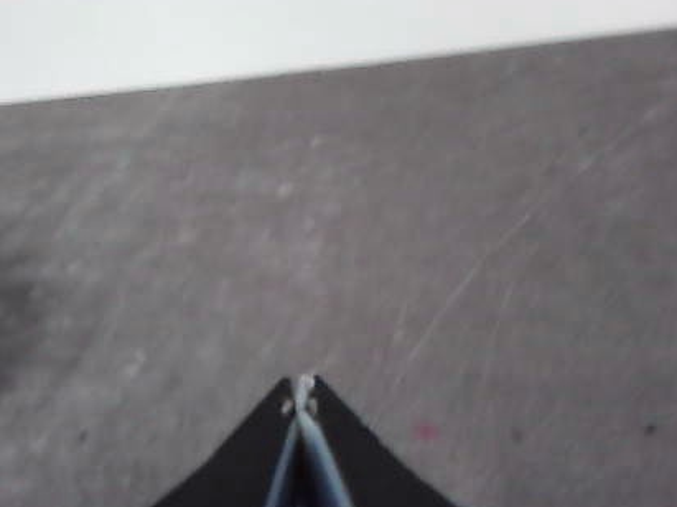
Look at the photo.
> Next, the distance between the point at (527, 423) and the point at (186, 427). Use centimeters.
15.3 cm
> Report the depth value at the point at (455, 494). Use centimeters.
29.4 cm
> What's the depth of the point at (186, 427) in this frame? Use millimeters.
344 mm
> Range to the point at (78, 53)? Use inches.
30.7 in
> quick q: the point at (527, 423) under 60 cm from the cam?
Yes
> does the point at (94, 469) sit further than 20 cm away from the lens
Yes
